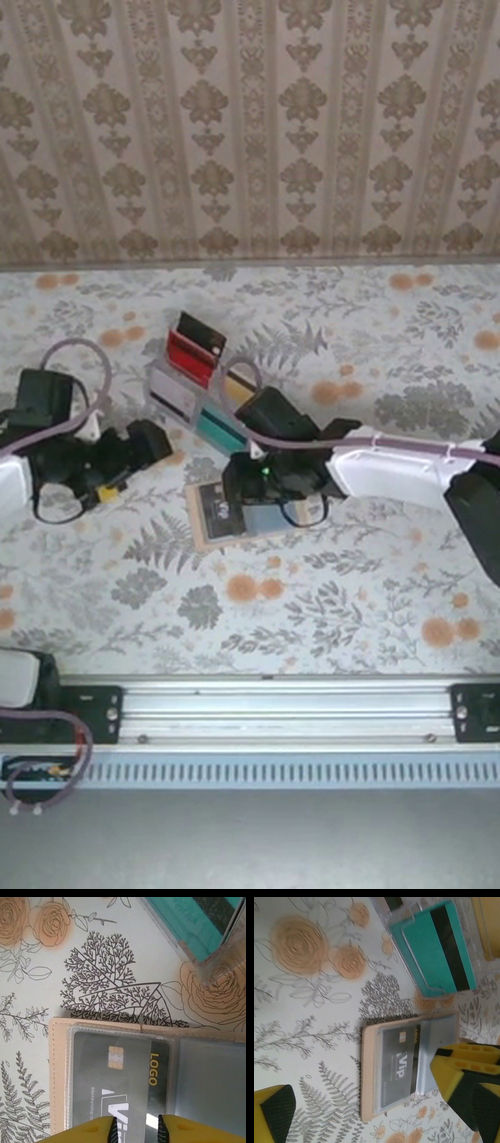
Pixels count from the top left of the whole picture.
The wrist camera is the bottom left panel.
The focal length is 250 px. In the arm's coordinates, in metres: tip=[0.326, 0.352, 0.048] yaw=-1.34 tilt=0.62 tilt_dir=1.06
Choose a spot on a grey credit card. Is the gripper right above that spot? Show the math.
Grey credit card: at (114, 1077)
Going straight down, the gripper lands at: (159, 1108)
Error right in the image ≈ -0.024 m
Error up in the image ≈ 0.012 m
Image right, in the arm's axes = (cos(yaw), sin(yaw)) = (cos(-1.34), sin(-1.34)) = (0.229, -0.973)
Image up, in the arm's axes = (-sin(yaw), cos(yaw)) = (0.973, 0.229)
Move = error right × image right + error up × image up = -0.024 × (0.229, -0.973) + 0.012 × (0.973, 0.229) = (0.006, 0.026) m
Goal = tip + move = (0.326, 0.352) + (0.006, 0.026) = (0.332, 0.378) m
Length of the move = √(0.006² + 0.026²) = 0.027 m
Lined up (within 0.02 m)? 0.027 ≥ 0.02, so no
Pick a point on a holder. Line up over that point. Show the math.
Holder: at (61, 1071)
Going straight down, the gripper lands at: (159, 1108)
Error right in the image ≈ -0.068 m
Error up in the image ≈ 0.011 m
Image right, in the arm's axes = (cos(yaw), sin(yaw)) = (cos(-1.34), sin(-1.34)) = (0.229, -0.973)
Image up, in the arm's axes = (-sin(yaw), cos(yaw)) = (0.973, 0.229)
Move = error right × image right + error up × image up = -0.068 × (0.229, -0.973) + 0.011 × (0.973, 0.229) = (-0.005, 0.069) m
Goal = tip + move = (0.326, 0.352) + (-0.005, 0.069) = (0.321, 0.421) m
Length of the move = √((-0.005)² + 0.069²) = 0.069 m
Lined up to begin with (within 0.02 m)? 0.069 ≥ 0.02, so no
